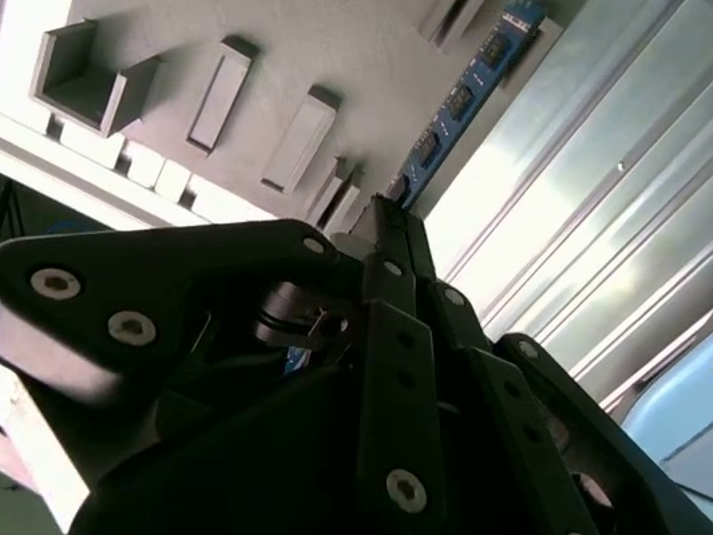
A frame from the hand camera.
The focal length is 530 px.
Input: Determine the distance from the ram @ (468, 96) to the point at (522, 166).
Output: 13.5 cm
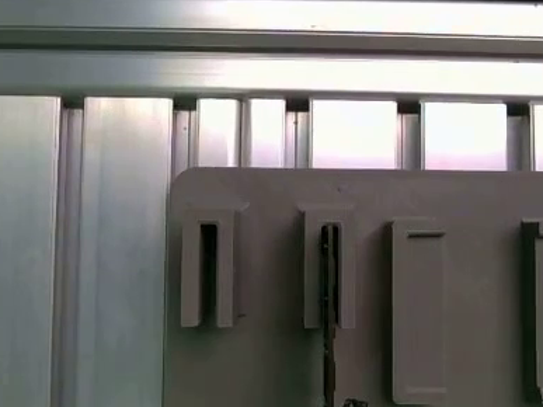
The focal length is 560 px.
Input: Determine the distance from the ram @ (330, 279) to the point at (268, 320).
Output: 3.0 cm
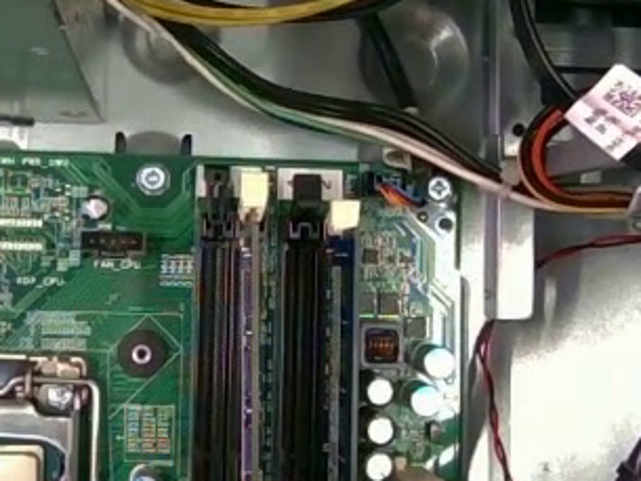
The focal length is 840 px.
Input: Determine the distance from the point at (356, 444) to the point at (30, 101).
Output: 11.0 cm
